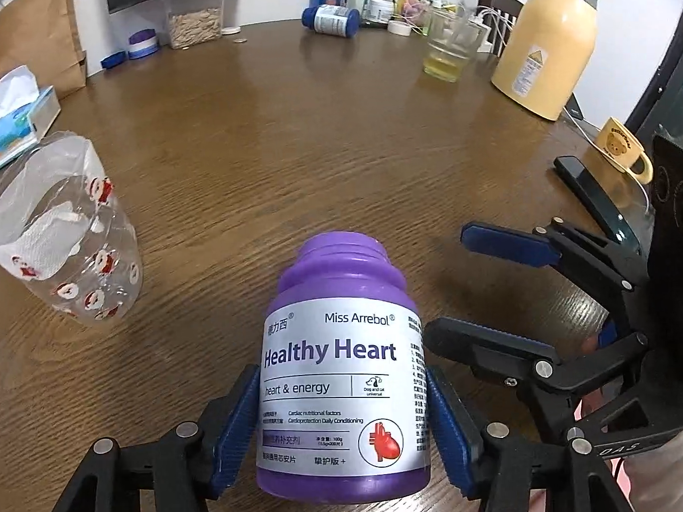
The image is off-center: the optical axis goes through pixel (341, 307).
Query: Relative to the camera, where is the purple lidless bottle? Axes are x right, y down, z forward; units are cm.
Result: (0.0, 3.5, 8.0)
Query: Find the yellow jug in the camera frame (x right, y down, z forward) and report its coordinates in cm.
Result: (29.8, -36.0, 30.3)
